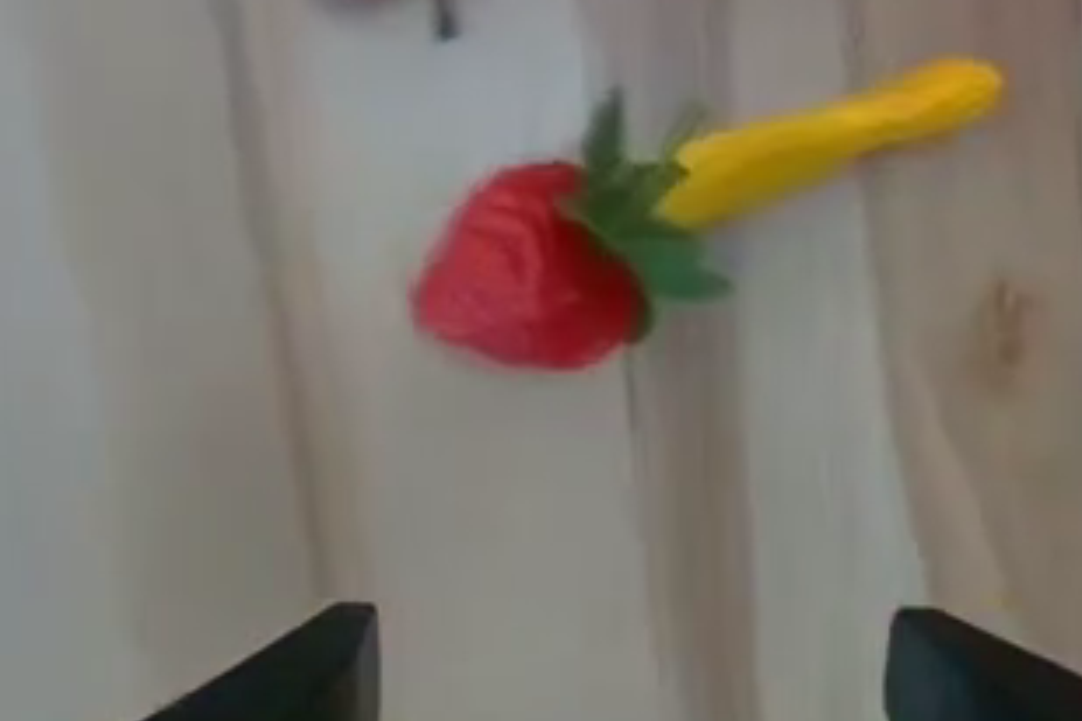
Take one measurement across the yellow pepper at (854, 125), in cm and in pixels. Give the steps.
Real size ≈ 5.7 cm
Endpoints: (667, 196), (995, 73)
Size in pixels = √((995 - 667)² + (196 - 73)²) = 350 px
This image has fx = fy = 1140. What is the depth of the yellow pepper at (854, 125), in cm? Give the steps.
Distance from the camera = focal length × real size / size in pixels = 1140 × 5.7 / 350 = 18.6 cm
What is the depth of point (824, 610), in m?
0.201
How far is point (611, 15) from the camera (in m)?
0.185
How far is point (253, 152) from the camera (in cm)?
18.1
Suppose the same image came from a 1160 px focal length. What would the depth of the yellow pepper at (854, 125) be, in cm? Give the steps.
Distance from the camera = focal length × real size / size in pixels = 1160 × 5.7 / 350 = 18.9 cm
